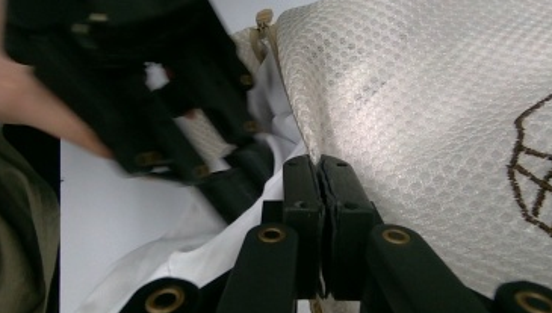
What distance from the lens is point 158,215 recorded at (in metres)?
0.219

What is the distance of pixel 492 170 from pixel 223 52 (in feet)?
0.453

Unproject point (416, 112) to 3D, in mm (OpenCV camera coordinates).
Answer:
(73, -23, 168)

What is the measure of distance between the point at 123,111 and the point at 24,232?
0.290 metres

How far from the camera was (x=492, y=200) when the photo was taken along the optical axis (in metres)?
0.143

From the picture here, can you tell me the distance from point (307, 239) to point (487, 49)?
160 millimetres

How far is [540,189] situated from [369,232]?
114 mm

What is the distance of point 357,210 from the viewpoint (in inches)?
3.11

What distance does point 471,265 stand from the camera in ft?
0.443

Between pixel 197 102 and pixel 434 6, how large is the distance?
13.5 centimetres

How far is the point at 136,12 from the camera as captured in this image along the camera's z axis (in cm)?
11.1

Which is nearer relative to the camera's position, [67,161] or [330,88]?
[330,88]

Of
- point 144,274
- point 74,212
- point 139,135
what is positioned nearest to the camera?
point 139,135

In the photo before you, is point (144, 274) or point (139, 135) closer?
point (139, 135)

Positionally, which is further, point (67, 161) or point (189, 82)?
point (67, 161)

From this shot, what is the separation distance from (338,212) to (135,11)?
0.307 ft

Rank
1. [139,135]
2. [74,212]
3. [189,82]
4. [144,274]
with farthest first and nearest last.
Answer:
[74,212], [144,274], [189,82], [139,135]

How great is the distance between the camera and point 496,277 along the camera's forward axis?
0.426 ft

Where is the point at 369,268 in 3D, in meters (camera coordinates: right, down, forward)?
(0.020, 0.024, 0.071)

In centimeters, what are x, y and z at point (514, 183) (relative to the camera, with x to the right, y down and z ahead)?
(10.6, 1.2, 14.4)

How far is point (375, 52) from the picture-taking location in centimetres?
17.1

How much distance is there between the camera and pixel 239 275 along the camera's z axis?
61 millimetres

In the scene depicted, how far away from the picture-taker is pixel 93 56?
4.81 inches
